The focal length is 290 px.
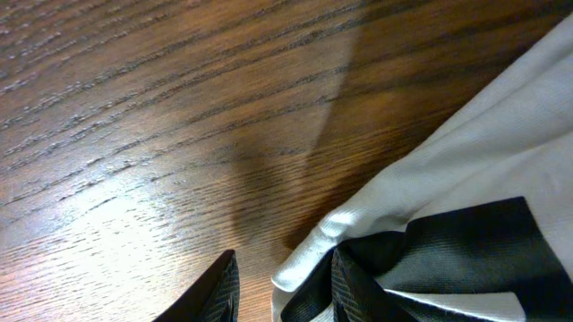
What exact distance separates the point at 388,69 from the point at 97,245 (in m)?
0.10

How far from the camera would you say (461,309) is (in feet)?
0.29

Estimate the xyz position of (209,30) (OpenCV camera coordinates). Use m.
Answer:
(-0.017, -0.028, 0.062)

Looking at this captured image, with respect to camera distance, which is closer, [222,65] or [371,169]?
[222,65]

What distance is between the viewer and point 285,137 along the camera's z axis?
0.08 metres

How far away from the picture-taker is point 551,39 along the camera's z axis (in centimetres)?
7.0

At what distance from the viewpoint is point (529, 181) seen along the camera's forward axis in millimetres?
77

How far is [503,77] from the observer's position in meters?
0.07

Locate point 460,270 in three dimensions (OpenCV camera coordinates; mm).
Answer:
(50, 32, 84)

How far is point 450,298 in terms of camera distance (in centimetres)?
9.0

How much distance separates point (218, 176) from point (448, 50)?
6.9 centimetres

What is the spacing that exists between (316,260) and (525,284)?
0.06m

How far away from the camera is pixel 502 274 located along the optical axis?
0.08 m

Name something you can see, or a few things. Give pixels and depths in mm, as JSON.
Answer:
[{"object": "white hem", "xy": [304, 263], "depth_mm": 97}]

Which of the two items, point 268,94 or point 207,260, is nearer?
point 268,94

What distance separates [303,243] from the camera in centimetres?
9.7

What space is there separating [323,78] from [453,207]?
0.05 m
